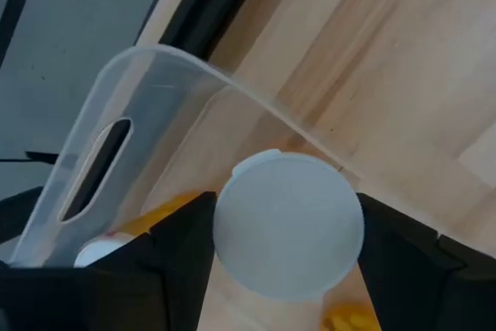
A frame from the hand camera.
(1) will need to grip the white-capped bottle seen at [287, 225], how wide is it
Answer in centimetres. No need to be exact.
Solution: 4
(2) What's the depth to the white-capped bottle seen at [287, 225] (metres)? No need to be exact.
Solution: 0.09
